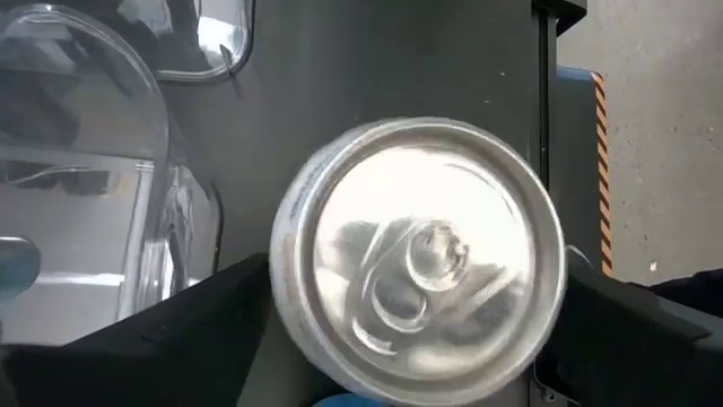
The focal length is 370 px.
Q1. How much should the hand move in the plane perpendicular to the gripper's axis to point right at the silver can at (418, 244)?
A1. Right 0.1 inches, then up 0.8 inches

Q2. Tell me the distance from the viewpoint to the silver can at (418, 244).
A2. ~3.2 inches

